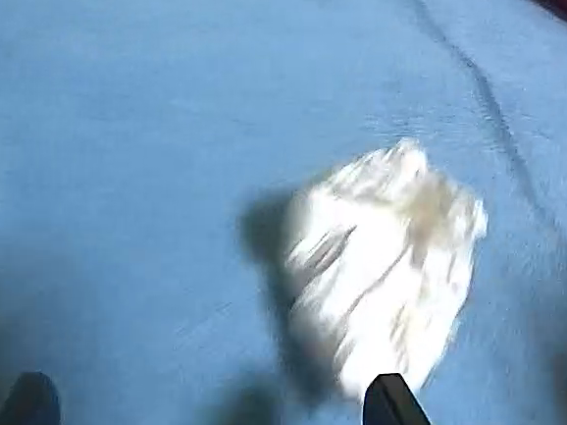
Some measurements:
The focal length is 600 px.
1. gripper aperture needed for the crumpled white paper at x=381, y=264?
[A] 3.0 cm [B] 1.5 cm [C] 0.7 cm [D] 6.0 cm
D
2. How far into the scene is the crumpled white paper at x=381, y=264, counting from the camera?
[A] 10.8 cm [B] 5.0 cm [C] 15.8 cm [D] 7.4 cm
C
